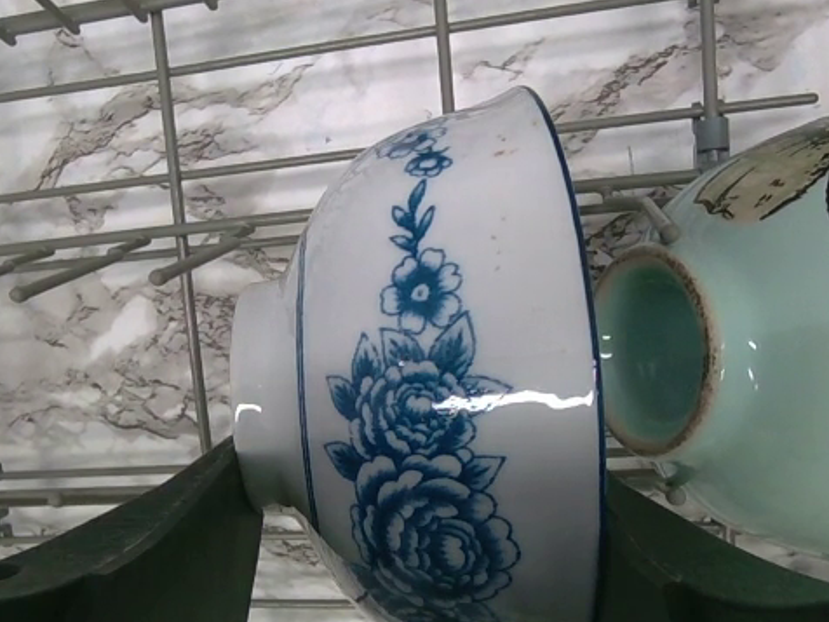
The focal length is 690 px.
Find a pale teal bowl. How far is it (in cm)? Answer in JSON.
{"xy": [798, 351], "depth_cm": 14.0}
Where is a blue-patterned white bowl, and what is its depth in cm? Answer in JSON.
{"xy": [415, 373], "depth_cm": 10.3}
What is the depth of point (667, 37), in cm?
26.1
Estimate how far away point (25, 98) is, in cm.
28.6
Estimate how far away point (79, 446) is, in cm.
32.4
